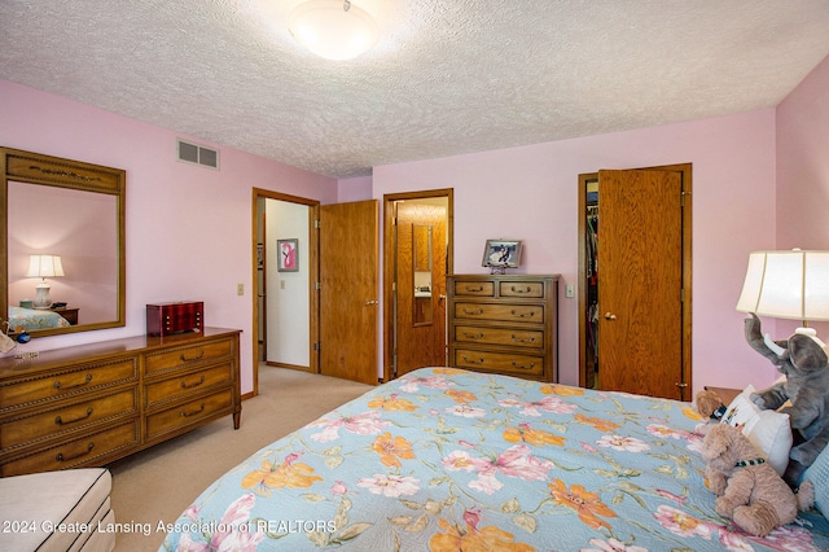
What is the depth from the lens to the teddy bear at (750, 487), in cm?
103.5
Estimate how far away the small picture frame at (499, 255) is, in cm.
382.4
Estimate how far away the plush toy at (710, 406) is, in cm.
168.9
